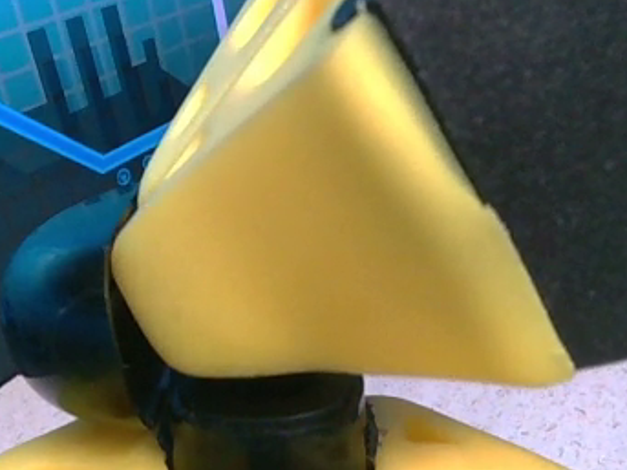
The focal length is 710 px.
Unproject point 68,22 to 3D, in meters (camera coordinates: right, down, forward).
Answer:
(-0.231, -0.199, 0.642)

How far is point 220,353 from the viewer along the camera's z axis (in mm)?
66

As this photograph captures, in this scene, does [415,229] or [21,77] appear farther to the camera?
[21,77]

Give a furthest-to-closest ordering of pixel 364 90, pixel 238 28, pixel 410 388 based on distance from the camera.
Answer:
pixel 410 388, pixel 238 28, pixel 364 90

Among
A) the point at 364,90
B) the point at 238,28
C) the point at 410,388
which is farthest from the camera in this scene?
the point at 410,388

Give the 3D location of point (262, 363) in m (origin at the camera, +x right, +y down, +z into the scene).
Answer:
(-0.005, 0.012, 0.066)

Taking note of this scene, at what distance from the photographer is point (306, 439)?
6.5 centimetres

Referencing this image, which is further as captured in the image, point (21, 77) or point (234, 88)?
point (21, 77)

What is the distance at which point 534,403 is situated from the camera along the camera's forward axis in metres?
0.55

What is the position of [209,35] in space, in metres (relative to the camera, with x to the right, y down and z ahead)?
(-0.119, -0.227, 0.789)

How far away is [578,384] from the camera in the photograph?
1.848ft

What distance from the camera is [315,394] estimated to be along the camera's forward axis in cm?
6.8

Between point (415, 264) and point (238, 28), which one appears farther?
point (238, 28)

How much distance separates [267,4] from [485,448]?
0.175 feet

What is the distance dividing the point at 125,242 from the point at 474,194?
0.104 feet

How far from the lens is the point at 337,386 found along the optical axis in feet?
0.23

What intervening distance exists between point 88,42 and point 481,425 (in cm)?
48.5

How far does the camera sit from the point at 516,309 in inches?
2.21

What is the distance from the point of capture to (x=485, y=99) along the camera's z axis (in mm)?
49

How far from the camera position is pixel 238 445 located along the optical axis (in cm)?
6.4

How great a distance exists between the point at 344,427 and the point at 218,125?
3.0cm

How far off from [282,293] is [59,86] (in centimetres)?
64.9
